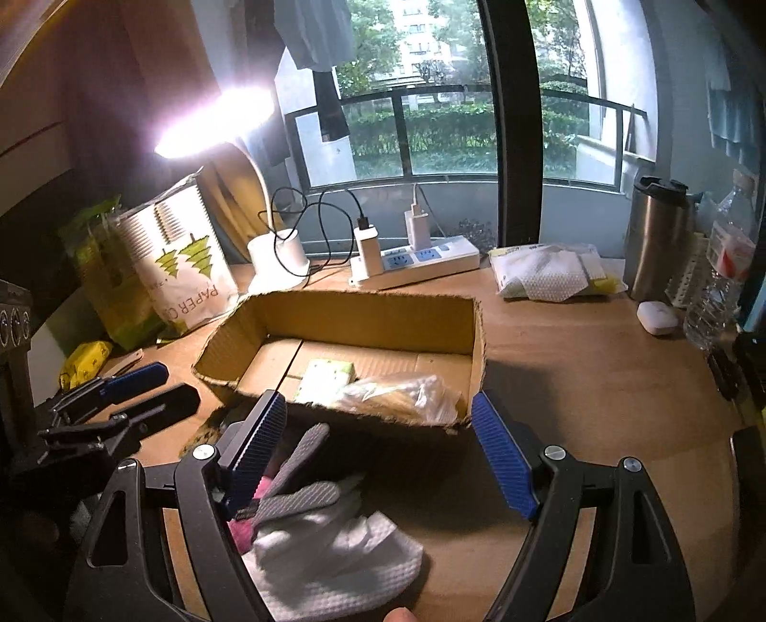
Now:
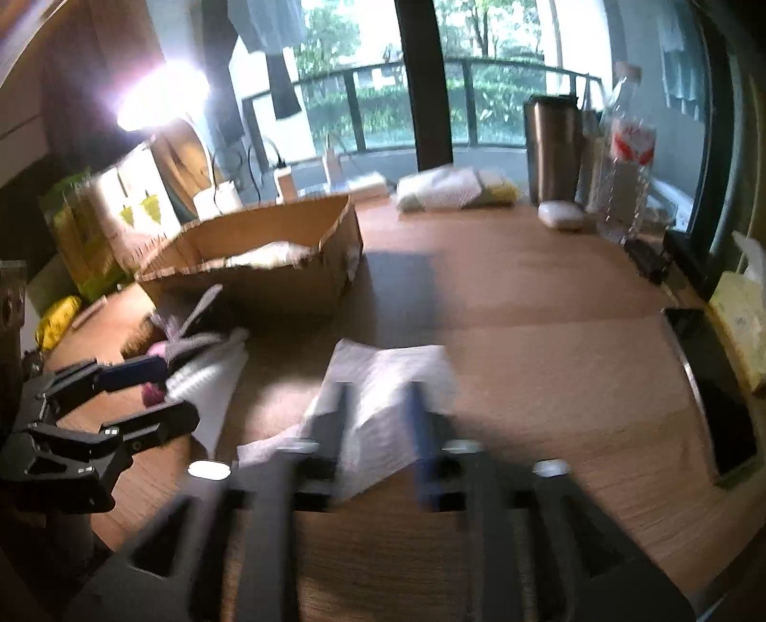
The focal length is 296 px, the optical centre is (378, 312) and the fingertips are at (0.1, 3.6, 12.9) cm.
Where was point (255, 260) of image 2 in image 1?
[382, 406]
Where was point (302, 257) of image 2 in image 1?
[457, 421]
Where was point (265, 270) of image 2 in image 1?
[401, 425]
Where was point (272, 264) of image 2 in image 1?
[412, 420]
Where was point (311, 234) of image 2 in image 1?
[425, 345]
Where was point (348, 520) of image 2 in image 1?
out of view
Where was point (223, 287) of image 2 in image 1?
[330, 429]
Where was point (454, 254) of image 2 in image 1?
[569, 371]
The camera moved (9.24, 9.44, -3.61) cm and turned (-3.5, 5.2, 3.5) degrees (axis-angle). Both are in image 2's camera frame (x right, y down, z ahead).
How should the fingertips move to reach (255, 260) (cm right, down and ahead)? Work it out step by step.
Match in image 1: (382, 406)
Lens distortion: small
Corrected for the turn = (382, 406) rotated by (3.5, -5.2, -3.5) degrees = (360, 387)
Parallax in y = 387 - 260 = 127 px
Pixels from centre = 387 - 312 = 75 px
Depth = (focal length * move down - pixels from centre * move ahead) / parallax = (296 * 9.44 - 75 * (-3.61)) / 127 = (2794.24 - (-270.75)) / 127 = 3064.99 / 127 = 24.1 cm
Right of the camera ~ -10.8 cm
Down from the camera ~ -4.6 cm
From the fingertips = (right, down, depth) - fingertips = (-10.8, -4.6, 24.1) - (0.1, 3.6, 12.9) = (-10.9, -8.2, 11.2) cm
If I closed now, would that point be between the fingertips? no
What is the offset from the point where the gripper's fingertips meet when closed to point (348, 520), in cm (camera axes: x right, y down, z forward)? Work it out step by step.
Match in image 1: out of view, so can't triangulate
Estimated depth ~ 13.2 cm
Right of the camera ~ -1.6 cm
Down from the camera ~ 11.4 cm
From the fingertips = (right, down, depth) - fingertips = (-1.6, 11.4, 13.2) - (0.1, 3.6, 12.9) = (-1.7, 7.8, 0.3) cm
If I closed now, would that point be between the fingertips? no
